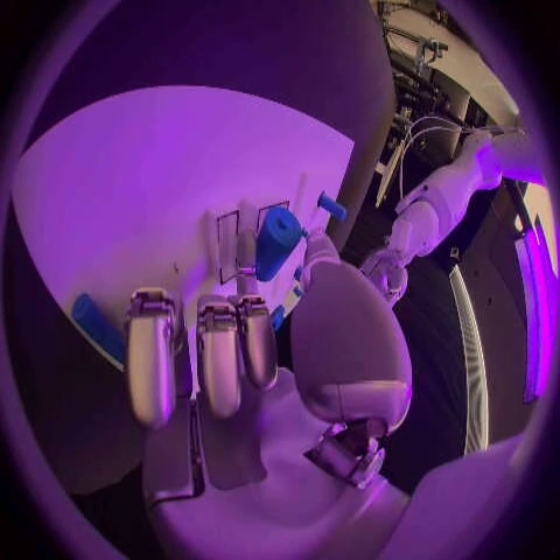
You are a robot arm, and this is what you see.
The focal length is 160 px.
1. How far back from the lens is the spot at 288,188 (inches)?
6.4 in.
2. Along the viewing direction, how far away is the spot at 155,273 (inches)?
3.7 in.
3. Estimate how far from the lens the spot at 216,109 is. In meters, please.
0.072 m.
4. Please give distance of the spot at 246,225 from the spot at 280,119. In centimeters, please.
8.2 cm.
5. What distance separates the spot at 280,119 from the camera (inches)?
4.3 in.
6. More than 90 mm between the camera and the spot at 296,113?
Yes.
